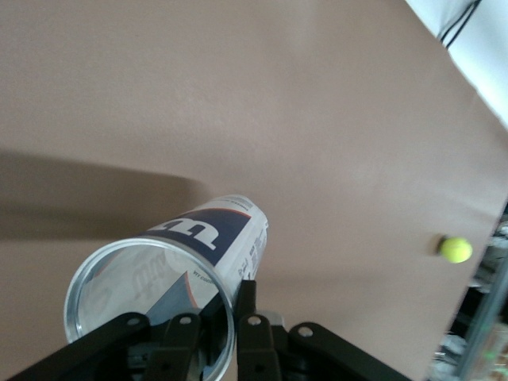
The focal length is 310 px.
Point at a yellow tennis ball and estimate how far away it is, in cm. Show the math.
Location: (456, 249)
Endpoints: (455, 237), (455, 263)
Apparent size = 263 - 237 = 26 px
Actual size: about 6.8 cm
Depth = focal length * actual size / apparent size = 310 * 6.8 / 26 = 81.1 cm
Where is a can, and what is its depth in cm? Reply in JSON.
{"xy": [164, 273], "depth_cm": 21.4}
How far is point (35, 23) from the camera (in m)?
0.233
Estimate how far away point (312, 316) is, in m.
0.572
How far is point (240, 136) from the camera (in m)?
0.369
